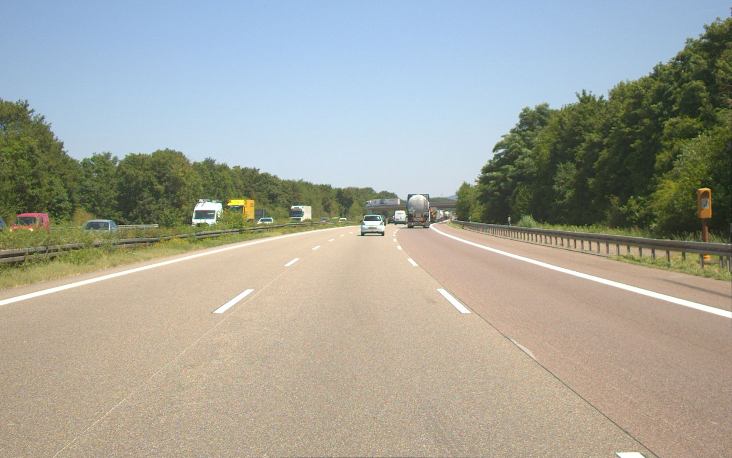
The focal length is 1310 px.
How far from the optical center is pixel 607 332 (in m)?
16.7

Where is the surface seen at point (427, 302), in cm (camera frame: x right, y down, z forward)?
(107, 132, 2209)

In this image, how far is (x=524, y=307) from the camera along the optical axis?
69.6 feet

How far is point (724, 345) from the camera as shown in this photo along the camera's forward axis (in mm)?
15167

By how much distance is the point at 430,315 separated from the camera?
64.0 feet

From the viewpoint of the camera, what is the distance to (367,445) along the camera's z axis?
8568 millimetres

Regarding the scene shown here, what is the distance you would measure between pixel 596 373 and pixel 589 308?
8.66 metres

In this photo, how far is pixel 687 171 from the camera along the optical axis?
58426 mm

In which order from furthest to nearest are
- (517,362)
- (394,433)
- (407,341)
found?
(407,341) > (517,362) > (394,433)

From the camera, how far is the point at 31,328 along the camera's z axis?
1710 centimetres

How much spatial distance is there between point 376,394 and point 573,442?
2.57m

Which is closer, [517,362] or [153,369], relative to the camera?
[153,369]

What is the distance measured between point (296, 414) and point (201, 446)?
1.51 m

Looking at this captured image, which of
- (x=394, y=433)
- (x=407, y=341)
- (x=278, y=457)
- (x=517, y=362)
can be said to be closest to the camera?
(x=278, y=457)

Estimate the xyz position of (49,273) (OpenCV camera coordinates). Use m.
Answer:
(-7.27, 1.12, 30.25)

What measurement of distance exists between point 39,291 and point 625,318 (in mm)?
11876

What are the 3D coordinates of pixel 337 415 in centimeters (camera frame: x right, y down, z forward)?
(-20, 144, 996)

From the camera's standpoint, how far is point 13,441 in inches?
339

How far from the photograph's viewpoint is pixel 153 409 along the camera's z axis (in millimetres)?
10235

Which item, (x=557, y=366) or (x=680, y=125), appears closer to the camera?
(x=557, y=366)

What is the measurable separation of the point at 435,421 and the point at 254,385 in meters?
2.43

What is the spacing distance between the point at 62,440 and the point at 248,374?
3612mm

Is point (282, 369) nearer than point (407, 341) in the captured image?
Yes
